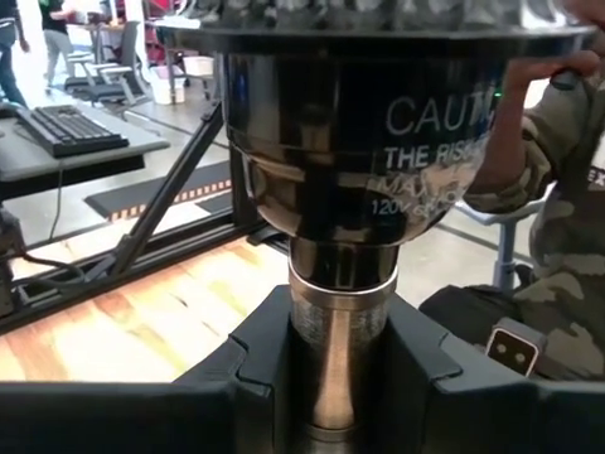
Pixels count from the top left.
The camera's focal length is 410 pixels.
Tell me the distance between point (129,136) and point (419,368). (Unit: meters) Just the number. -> 0.72
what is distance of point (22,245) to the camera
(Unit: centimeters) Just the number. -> 34
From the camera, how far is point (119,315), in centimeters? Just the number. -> 39
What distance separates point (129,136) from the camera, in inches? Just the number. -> 27
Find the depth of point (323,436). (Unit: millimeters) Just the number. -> 82
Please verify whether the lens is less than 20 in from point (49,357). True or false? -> true
